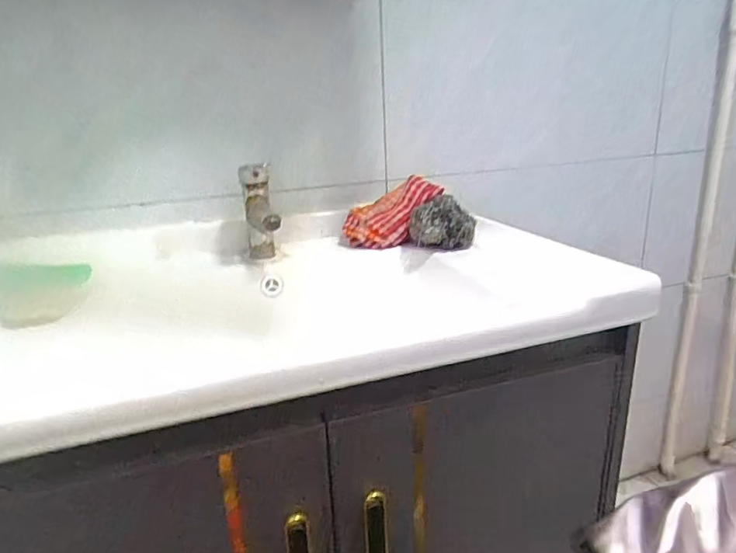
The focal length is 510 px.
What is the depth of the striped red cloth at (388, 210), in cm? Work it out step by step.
Edge pixels: (347, 243), (444, 188)
True size ≈ 17.5 cm
Size in the image = √((444 - 347)² + (243 - 188)²) = 112 px
Distance = focal length × true size / size in the image = 510 × 17.5 / 112 = 79.7 cm
